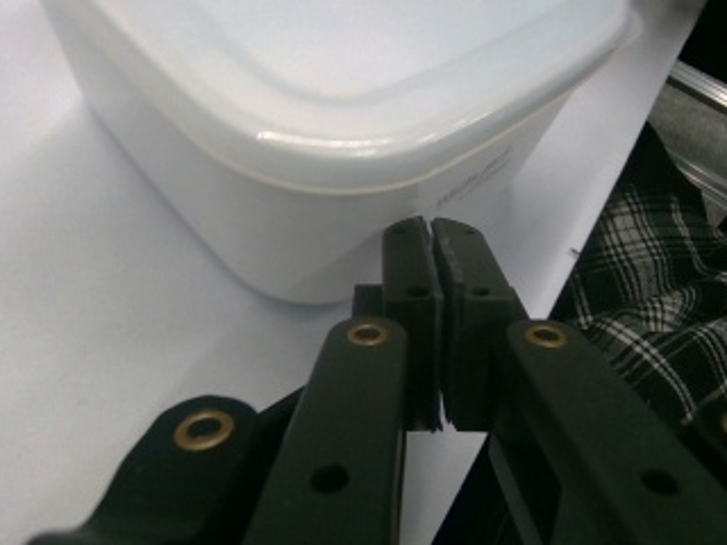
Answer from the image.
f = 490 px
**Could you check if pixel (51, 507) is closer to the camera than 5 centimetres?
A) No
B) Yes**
A) No

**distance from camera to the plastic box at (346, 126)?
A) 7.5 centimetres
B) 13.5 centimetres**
A) 7.5 centimetres

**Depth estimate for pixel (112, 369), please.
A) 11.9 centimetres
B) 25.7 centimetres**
A) 11.9 centimetres

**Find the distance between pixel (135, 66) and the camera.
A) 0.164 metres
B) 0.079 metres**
B) 0.079 metres

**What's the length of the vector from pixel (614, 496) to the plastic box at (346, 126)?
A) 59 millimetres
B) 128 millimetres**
A) 59 millimetres

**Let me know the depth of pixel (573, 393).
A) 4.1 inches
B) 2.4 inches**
B) 2.4 inches

